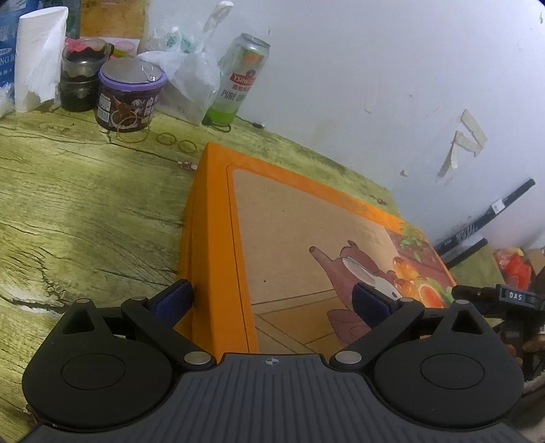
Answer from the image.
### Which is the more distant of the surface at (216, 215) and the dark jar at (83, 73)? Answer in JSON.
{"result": "dark jar at (83, 73)"}

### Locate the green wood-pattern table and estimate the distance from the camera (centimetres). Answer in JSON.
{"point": [75, 191], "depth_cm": 21.4}

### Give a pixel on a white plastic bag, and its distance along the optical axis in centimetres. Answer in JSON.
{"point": [191, 75], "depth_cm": 30.2}

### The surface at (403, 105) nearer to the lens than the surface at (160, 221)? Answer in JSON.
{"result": false}

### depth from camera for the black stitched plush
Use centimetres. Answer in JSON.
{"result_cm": null}

